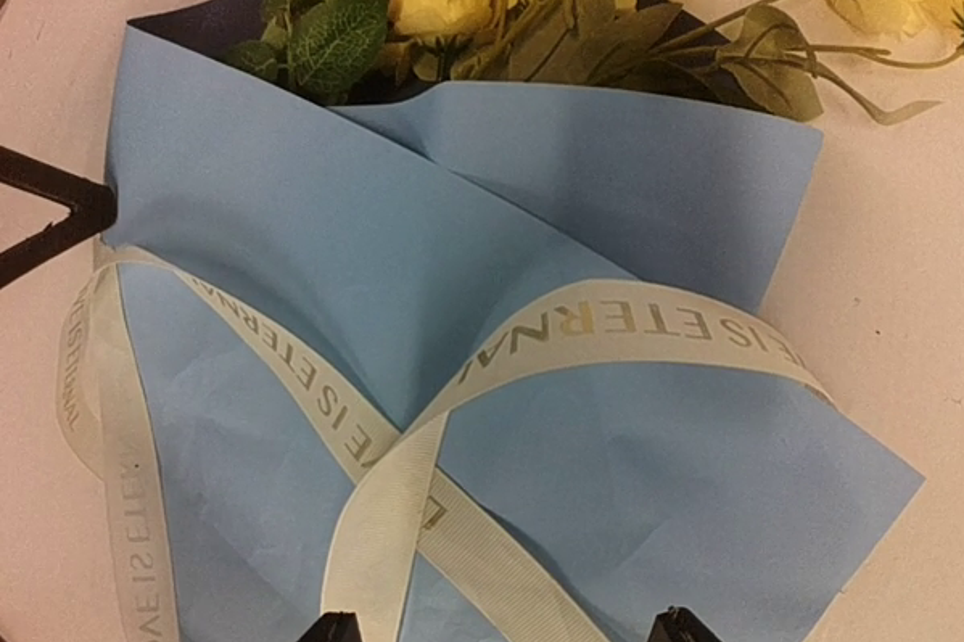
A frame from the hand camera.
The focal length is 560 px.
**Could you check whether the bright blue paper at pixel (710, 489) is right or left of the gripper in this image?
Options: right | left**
right

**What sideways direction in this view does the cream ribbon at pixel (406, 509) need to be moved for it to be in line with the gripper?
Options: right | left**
right

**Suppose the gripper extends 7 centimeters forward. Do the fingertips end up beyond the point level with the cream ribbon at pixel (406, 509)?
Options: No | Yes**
Yes

